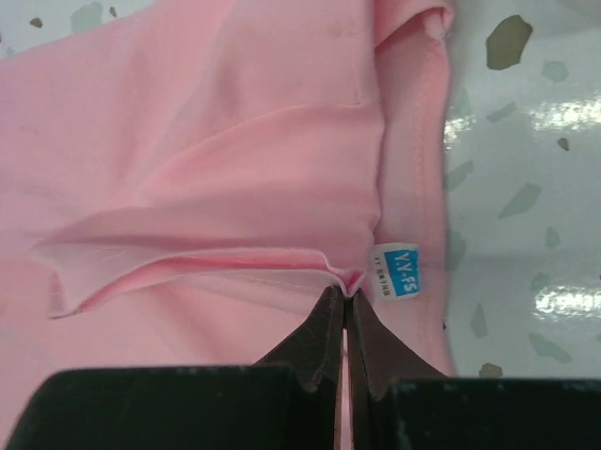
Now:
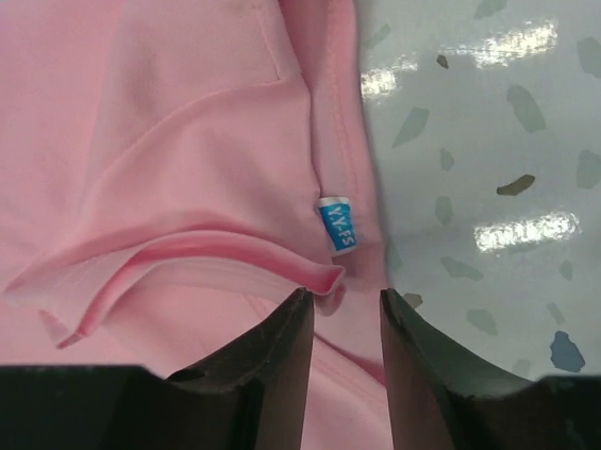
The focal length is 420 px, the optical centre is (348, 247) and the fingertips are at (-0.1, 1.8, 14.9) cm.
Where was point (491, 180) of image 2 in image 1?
[597, 265]
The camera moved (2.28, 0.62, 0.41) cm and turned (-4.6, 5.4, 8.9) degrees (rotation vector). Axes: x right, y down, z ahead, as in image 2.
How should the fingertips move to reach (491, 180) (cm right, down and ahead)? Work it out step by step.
In image 1: (597, 265)
Lens distortion: small
With the camera's turn undone = (597, 265) rotated by (4.6, -5.4, -8.9) degrees = (544, 197)
Shift in x = 544 − 491 = 53 px
Pixels from centre = 544 − 348 = 196 px
Depth = (focal length × move right − pixels from centre × move ahead) ÷ shift = (420 × 2.28 − 196 × 0.41) ÷ 53 = (957.6 − 80.36) ÷ 53 = 877.24 ÷ 53 = 16.6 cm
Right of the camera = (x − centre x) × depth ÷ focal length = (491 − 348) × 16.6 ÷ 420 = 5.7 cm
Down from the camera = (y − centre y) × depth ÷ focal length = (180 − 247) × 16.6 ÷ 420 = -2.6 cm
Offset = (right, down, depth) − fingertips = (5.7, -2.6, 16.6) − (-0.1, 1.8, 14.9) = (5.8, -4.4, 1.7) cm
Between the fingers? no
